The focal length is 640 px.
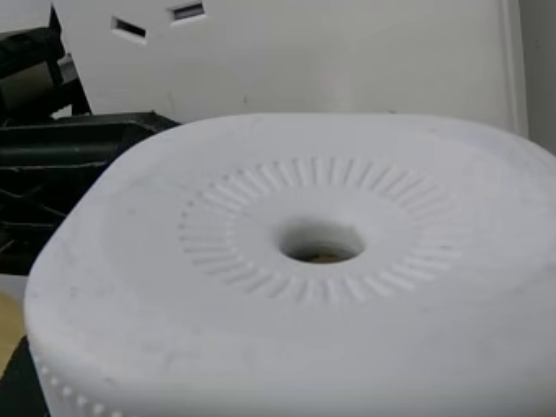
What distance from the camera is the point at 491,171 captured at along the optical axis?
0.241 ft

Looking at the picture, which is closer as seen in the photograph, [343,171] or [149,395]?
[149,395]

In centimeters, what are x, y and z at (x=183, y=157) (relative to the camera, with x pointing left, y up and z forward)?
(1.2, 0.6, 7.8)

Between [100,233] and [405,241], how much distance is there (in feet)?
0.103

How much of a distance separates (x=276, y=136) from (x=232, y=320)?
32 millimetres

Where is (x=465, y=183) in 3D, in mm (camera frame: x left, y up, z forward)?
(-21, 3, 72)

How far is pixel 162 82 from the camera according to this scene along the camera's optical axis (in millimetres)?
127

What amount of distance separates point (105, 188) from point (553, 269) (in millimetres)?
48

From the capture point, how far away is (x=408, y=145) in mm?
78

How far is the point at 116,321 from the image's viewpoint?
56mm

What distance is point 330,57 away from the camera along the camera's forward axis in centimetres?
11.4

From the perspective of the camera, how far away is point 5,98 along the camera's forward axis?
0.143 metres

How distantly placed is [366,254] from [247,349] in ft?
0.056

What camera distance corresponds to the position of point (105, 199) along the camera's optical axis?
0.071 meters

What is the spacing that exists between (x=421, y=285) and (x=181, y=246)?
0.078ft

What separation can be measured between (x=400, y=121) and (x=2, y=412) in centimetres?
5.9

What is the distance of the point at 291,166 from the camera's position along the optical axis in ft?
0.251

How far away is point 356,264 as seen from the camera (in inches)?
2.47

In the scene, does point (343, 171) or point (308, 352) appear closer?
point (308, 352)

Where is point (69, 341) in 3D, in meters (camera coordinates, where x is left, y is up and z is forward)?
(0.019, -0.012, 0.055)
